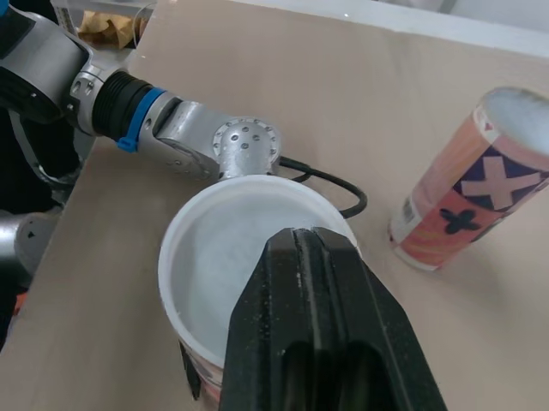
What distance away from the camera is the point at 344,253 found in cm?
7.4

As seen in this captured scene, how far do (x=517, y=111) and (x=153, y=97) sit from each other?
0.863 feet

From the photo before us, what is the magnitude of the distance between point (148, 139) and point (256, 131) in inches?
3.38

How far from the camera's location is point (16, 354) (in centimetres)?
21.4

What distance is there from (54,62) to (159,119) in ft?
0.285

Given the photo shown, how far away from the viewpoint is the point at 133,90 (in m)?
0.264

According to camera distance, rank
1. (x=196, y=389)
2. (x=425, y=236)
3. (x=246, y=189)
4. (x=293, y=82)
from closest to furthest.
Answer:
(x=246, y=189) < (x=196, y=389) < (x=425, y=236) < (x=293, y=82)

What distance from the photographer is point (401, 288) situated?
0.286 metres

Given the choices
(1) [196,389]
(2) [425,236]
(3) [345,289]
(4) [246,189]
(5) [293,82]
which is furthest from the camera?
(5) [293,82]

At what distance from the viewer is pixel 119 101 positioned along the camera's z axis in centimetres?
26.1

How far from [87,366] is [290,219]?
192 mm

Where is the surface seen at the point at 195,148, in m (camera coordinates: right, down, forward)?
(-0.063, -0.046, 0.263)

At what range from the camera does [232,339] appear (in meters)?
0.061

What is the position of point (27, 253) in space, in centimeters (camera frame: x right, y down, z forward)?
(-27.3, 5.1, 36.6)

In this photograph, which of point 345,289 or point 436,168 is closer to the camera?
point 345,289

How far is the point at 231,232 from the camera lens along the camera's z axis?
4.42 inches

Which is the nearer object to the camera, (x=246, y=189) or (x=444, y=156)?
(x=246, y=189)

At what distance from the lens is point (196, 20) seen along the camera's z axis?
1.562 ft

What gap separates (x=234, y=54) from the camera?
17.43 inches

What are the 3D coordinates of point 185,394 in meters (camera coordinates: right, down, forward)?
(-0.058, 0.122, 0.216)

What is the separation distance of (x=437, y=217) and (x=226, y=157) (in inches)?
6.55

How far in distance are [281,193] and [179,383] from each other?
17.3cm
